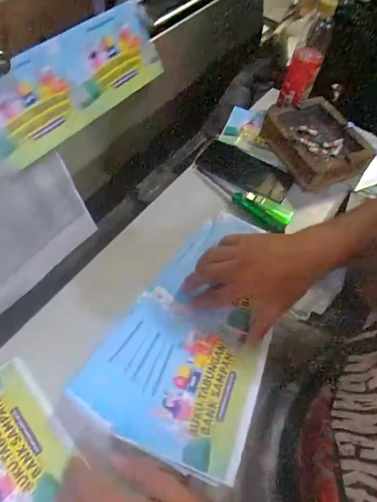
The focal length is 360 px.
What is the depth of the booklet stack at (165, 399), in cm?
39.9
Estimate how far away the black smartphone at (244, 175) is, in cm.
61.2
